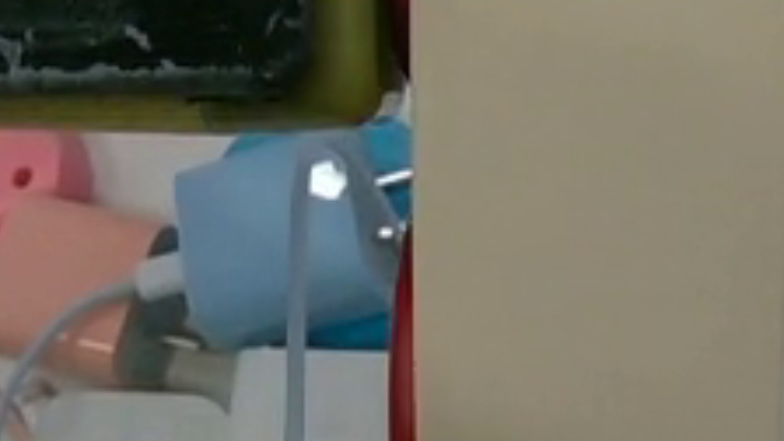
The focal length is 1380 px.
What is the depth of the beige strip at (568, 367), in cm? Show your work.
True span ~ 2.7 cm
Opposite edges: (418, 367), (782, 367)
Span in pixels = 782 - 418 = 364 px
Distance = focal length * true span / span in pixels = 1380 * 2.7 / 364 = 10.2 cm
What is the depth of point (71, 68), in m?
0.091
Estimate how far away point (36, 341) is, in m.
0.326
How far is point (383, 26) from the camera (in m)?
0.105
